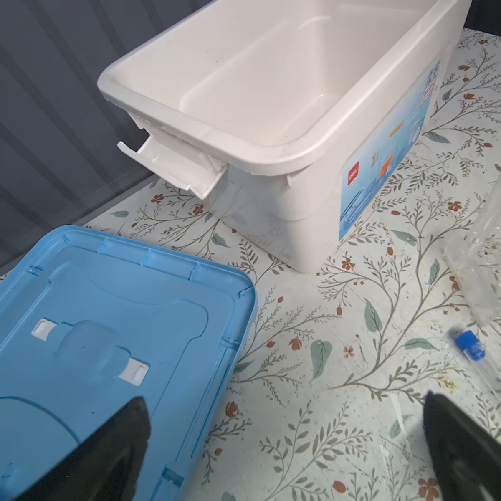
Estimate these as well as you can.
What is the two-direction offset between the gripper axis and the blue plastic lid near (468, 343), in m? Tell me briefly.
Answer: Move 0.15 meters to the right and 0.08 meters down.
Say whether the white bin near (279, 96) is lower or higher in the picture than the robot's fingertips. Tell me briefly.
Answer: In the picture, the white bin near (279, 96) appears higher than the robot's fingertips.
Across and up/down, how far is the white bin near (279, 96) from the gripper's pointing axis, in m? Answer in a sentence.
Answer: The gripper should go 0.01 meters to the left and 0.09 meters up.
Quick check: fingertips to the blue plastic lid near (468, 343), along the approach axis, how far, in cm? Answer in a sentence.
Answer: To be level with the blue plastic lid near (468, 343), the gripper must still advance 11 centimeters.
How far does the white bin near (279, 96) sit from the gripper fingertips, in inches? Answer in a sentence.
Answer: The Euclidean distance from the gripper fingertips to the white bin near (279, 96) is 16 inches.
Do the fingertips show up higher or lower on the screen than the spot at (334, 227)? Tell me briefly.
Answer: In the picture, the fingertips appear lower than the spot at (334, 227).
